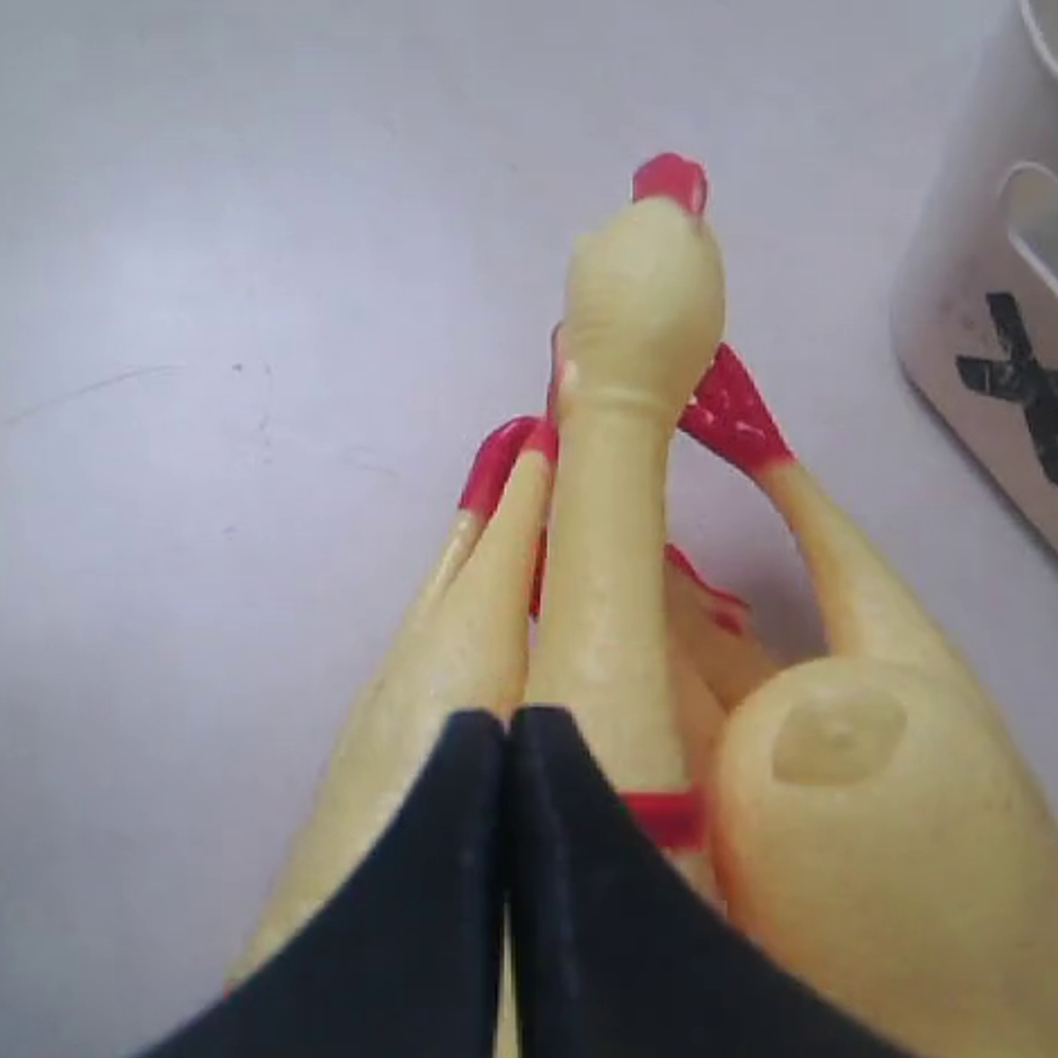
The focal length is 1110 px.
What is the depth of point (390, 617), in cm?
35.7
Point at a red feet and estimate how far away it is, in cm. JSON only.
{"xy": [728, 417], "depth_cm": 31.4}
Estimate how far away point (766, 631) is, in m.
0.354
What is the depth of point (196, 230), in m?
0.431
